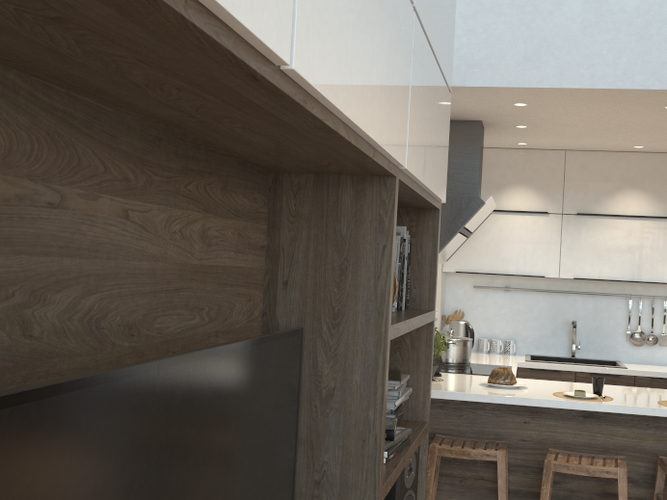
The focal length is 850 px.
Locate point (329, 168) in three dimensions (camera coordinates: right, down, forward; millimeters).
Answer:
(-9, -185, 1936)

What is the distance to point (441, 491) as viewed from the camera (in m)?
4.50

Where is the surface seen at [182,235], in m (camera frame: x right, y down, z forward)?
(-0.28, -0.03, 1.60)

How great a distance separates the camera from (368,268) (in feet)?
6.70

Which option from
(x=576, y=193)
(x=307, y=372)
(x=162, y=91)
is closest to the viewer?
(x=162, y=91)

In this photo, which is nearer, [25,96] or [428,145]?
[25,96]

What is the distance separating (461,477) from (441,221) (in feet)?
4.99

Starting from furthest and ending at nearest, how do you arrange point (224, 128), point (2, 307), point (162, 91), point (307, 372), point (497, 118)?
1. point (497, 118)
2. point (307, 372)
3. point (224, 128)
4. point (162, 91)
5. point (2, 307)

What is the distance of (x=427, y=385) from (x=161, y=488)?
1863mm

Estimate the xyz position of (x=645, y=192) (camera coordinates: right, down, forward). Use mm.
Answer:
(2253, -418, 6078)

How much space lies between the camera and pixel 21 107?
3.59 ft

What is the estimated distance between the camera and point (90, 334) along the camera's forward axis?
4.23ft

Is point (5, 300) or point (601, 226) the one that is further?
point (601, 226)

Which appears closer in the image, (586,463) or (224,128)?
(224,128)

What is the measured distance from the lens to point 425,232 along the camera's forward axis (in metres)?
3.01

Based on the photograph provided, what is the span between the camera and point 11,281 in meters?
1.09

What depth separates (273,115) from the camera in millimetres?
1288

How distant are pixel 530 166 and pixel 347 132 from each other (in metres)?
5.01

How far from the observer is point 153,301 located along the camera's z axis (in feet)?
4.91

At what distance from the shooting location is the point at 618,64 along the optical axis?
415 centimetres

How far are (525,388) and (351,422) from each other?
2.71 metres

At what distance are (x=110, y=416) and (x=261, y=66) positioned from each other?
0.47m

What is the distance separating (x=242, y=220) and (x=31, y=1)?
1158 mm
